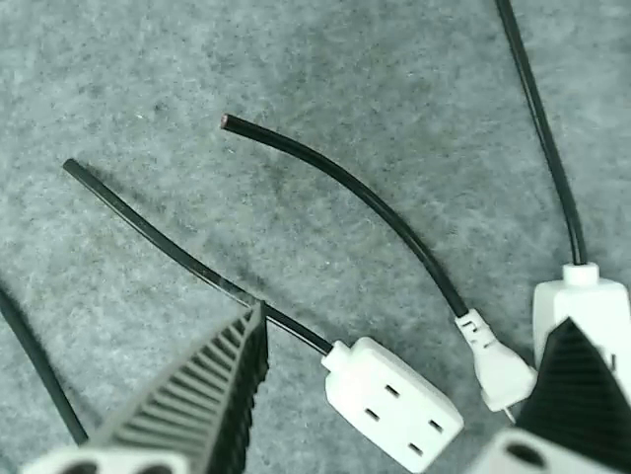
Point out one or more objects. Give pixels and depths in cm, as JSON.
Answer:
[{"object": "white outlet socket", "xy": [393, 401], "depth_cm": 16.6}, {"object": "loose plug", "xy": [496, 363], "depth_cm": 17.4}]

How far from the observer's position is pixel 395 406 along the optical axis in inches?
6.53

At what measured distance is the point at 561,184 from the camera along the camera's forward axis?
16.4 centimetres

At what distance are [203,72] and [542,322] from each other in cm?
15.8

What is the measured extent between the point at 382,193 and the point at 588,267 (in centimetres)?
7.8

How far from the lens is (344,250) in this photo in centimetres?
17.7

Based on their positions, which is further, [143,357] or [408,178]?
[143,357]

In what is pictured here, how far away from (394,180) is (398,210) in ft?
0.039

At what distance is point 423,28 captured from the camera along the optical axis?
158 mm

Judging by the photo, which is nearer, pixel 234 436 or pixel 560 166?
pixel 234 436

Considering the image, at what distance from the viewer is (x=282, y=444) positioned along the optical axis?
0.645ft

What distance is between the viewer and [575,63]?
157 mm

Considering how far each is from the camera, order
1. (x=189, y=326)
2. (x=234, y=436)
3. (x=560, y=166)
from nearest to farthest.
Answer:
(x=234, y=436)
(x=560, y=166)
(x=189, y=326)

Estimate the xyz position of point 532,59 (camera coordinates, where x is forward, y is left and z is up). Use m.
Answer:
(0.158, -0.078, 0.062)

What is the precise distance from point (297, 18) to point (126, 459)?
14.6 centimetres

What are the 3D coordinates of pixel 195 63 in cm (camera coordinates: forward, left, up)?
(16.5, 4.3, 6.4)

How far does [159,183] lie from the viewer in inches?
6.88

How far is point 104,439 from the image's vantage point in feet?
0.254
